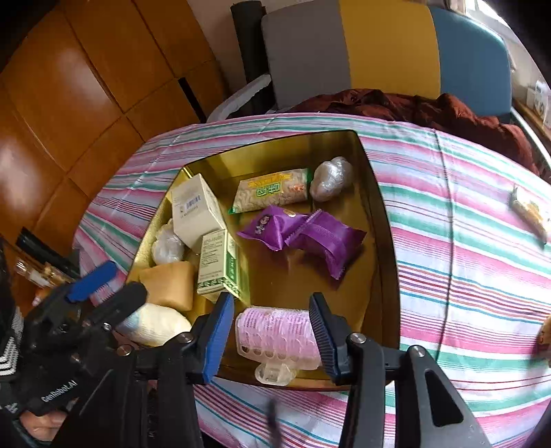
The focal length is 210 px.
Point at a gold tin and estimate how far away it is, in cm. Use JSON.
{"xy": [379, 214], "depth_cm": 17.5}
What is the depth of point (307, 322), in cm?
14.0
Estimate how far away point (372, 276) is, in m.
0.185
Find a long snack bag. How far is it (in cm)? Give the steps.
Position in the image: (272, 193)
Opposite edges: (234, 197), (308, 184)
Apparent size = √((308 − 234)² + (197 − 184)²) = 75 px
Real size ≈ 9.8 cm
Distance from the camera = focal length × real size ÷ apparent size = 210 × 9.8 ÷ 75 = 27.4 cm
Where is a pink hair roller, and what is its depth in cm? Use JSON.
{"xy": [276, 336], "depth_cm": 14.1}
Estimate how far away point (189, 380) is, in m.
0.061
